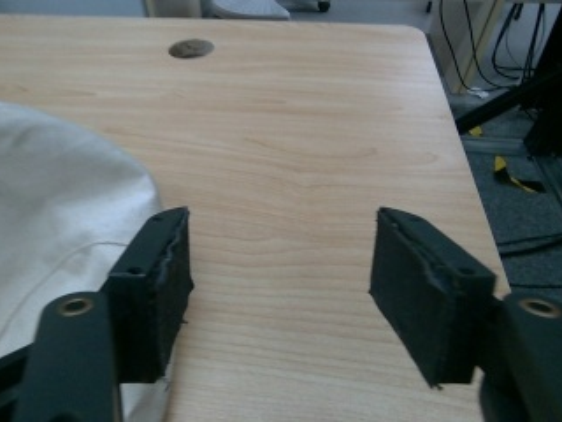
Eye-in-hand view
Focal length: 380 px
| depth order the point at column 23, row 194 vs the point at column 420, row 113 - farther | The point at column 420, row 113. |
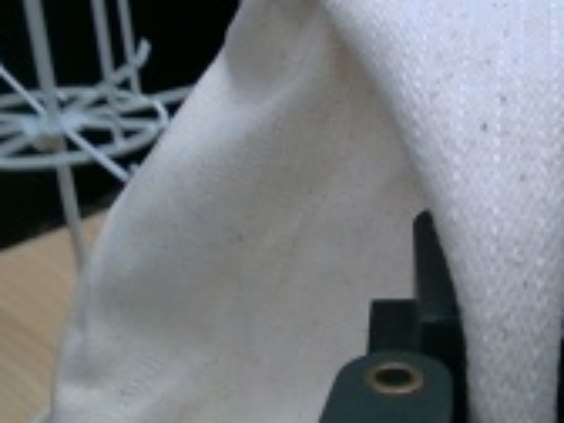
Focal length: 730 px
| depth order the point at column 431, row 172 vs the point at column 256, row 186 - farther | The point at column 256, row 186. |
